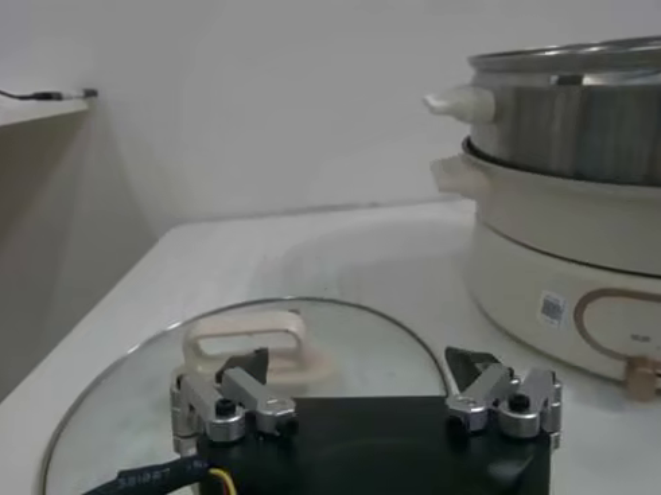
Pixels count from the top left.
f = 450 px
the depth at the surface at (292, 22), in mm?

Around 645 millimeters

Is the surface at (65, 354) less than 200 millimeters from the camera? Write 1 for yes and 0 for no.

0

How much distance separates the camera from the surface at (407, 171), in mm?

Around 720 millimeters

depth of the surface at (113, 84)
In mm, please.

Around 693 millimeters

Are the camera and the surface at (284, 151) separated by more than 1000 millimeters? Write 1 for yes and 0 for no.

0

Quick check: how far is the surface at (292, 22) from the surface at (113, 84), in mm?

Around 296 millimeters

